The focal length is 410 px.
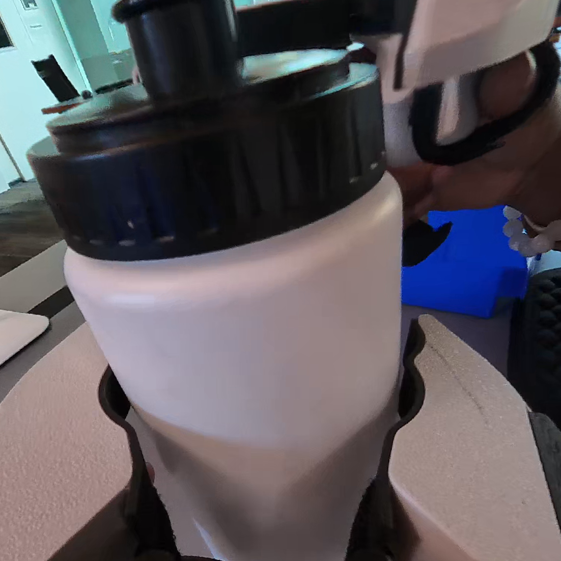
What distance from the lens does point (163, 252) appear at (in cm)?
6.4

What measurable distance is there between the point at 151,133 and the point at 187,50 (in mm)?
20

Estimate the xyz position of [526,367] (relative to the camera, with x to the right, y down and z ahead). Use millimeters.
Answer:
(150, 56, 253)

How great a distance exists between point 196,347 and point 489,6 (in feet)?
0.278

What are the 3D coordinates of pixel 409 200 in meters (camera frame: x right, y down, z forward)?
(0.057, -0.033, 0.196)

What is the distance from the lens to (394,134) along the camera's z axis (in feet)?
0.575

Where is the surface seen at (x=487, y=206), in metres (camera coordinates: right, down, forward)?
(0.106, -0.035, 0.226)

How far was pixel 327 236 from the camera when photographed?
6.8 cm

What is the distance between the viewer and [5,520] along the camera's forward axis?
58 mm

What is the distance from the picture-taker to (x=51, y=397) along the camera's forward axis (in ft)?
0.277

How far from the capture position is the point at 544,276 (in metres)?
0.335

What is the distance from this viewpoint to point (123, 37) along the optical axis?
5064 millimetres

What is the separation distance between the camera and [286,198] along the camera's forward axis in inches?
2.54

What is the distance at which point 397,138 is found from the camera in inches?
6.91
